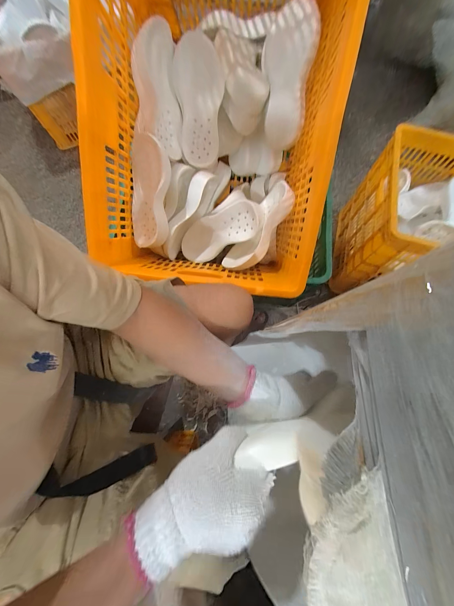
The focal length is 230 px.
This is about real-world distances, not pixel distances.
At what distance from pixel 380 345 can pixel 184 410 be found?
96.0 cm

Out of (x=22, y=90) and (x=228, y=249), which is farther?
(x=22, y=90)

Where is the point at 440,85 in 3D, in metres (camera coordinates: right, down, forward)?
(1.190, -1.211, 1.297)

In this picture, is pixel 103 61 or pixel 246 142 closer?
pixel 103 61

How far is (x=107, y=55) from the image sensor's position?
459 millimetres

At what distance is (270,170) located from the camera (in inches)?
28.55

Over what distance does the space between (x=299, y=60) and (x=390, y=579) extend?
917 mm

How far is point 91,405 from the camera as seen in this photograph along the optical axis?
1.210ft

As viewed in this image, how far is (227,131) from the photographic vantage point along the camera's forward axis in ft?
2.055

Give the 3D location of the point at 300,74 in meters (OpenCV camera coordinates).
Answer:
(0.195, -0.603, 0.616)

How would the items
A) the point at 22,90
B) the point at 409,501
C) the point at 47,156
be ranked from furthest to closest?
the point at 47,156
the point at 22,90
the point at 409,501

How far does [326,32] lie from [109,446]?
97.1 centimetres

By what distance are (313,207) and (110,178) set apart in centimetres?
44.6

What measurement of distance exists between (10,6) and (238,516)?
5.525ft

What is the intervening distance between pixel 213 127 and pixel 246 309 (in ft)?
1.659

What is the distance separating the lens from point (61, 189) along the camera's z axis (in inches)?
49.99

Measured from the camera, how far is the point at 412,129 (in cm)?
84.1

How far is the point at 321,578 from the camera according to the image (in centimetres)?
12.4

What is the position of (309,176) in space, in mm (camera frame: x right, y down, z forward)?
(183, -280, 516)

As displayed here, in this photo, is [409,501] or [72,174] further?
[72,174]

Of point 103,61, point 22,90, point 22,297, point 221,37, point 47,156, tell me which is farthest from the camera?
point 47,156

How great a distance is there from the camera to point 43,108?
3.452 ft

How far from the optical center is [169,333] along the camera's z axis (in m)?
0.327
